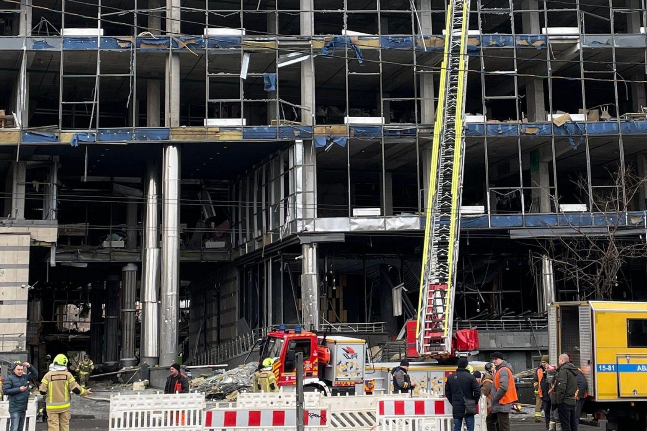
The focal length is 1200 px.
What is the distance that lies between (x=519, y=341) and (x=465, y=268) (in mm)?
6477

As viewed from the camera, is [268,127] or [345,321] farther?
[345,321]

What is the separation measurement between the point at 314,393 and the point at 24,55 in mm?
26071

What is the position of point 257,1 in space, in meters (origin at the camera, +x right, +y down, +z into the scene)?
(-2.80, -9.04, 50.49)

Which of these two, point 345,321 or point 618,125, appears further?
point 345,321

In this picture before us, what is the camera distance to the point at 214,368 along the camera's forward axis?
148 feet

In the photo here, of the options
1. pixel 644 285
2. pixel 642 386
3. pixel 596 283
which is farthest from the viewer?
pixel 644 285

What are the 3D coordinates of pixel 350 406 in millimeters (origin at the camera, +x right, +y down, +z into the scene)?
(530, 3483, 22577)

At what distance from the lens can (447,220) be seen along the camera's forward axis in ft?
123

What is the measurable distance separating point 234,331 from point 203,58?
41.6ft

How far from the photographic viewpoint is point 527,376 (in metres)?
43.4

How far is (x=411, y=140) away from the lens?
44.7 metres

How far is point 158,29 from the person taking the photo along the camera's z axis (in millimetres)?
48543

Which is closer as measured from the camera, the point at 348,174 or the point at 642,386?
the point at 642,386

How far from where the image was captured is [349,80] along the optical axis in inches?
1987

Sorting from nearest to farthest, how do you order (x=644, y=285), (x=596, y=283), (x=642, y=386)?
1. (x=642, y=386)
2. (x=596, y=283)
3. (x=644, y=285)

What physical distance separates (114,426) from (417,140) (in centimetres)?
2221

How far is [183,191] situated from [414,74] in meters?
13.3

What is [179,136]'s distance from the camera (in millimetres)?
44567

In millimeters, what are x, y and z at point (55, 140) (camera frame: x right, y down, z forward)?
(-9633, -2764, 44421)

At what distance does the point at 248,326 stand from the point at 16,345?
9.75m

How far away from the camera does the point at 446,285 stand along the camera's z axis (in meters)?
31.3

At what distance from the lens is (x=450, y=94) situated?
42862 millimetres
